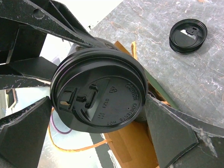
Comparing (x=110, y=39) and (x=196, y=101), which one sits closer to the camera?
(x=196, y=101)

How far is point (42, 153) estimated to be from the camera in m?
0.694

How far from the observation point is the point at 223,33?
47.5 cm

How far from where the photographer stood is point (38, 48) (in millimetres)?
199

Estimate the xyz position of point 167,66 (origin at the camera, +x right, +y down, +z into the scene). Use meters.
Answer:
(0.172, -0.055, 0.526)

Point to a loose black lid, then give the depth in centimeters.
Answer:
[187, 35], 47.9 centimeters

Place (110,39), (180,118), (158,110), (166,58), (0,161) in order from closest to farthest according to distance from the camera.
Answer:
1. (0,161)
2. (180,118)
3. (158,110)
4. (166,58)
5. (110,39)

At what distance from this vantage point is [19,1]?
0.119 meters

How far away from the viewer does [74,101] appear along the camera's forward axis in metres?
0.140

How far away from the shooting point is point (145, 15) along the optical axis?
610mm

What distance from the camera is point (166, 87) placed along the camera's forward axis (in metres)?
0.515

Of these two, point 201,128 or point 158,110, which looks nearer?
point 201,128

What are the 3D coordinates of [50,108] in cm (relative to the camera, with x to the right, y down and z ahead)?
(-5.4, 2.2, 14.2)

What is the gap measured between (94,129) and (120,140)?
0.155 metres

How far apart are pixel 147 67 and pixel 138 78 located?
43.3cm

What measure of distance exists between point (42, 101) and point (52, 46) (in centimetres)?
77.0

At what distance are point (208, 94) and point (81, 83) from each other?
43.2cm

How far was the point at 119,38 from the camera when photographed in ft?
2.107
